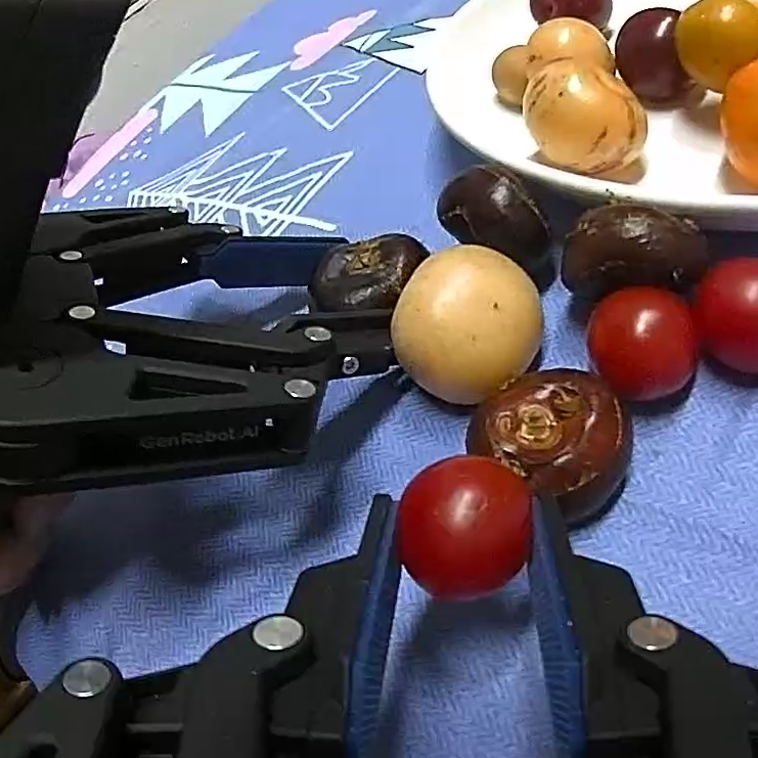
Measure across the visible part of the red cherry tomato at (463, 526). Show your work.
Real size ~ 2.6 cm
Endpoints: (462, 598), (465, 457)
Apparent size = sqrt((465 - 462)**2 + (598 - 457)**2) = 141 px
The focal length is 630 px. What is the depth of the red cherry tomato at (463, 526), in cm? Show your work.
Distance = focal length * real size / apparent size = 630 * 2.6 / 141 = 11.6 cm
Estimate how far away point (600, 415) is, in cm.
14.8
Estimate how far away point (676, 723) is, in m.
0.059
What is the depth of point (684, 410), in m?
0.162
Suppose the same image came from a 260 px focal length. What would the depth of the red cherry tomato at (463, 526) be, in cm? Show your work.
Distance = focal length * real size / apparent size = 260 * 2.6 / 141 = 4.8 cm
